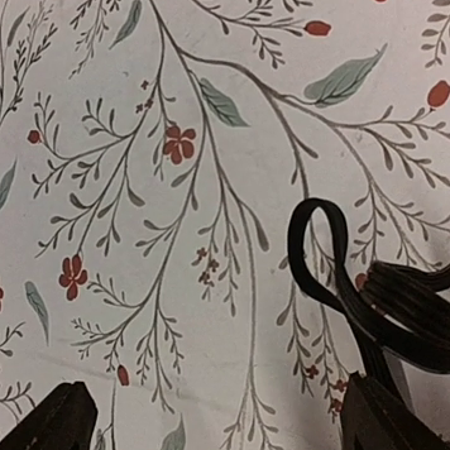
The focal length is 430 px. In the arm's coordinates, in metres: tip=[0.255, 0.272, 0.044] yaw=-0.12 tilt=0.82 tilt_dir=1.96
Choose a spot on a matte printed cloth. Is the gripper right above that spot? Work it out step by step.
Matte printed cloth: at (188, 58)
Spot straight below the gripper: (272, 374)
Error right in the picture ≈ -0.028 m
Error up in the picture ≈ 0.118 m
Picture right, in the arm's axes = (cos(yaw), sin(yaw)) = (cos(-0.12), sin(-0.12)) = (0.993, -0.120)
Picture up, in the arm's axes = (-sin(yaw), cos(yaw)) = (0.120, 0.993)
Move = error right · picture right + error up · picture up = -0.028 · (0.993, -0.120) + 0.118 · (0.120, 0.993) = (-0.014, 0.121) m
Target = tip + move = (0.255, 0.272) + (-0.014, 0.121) = (0.241, 0.393) m
Length of the move = √((-0.014)² + 0.121²) = 0.122 m
Lined up (within 0.02 m)? 0.122 ≥ 0.02, so no
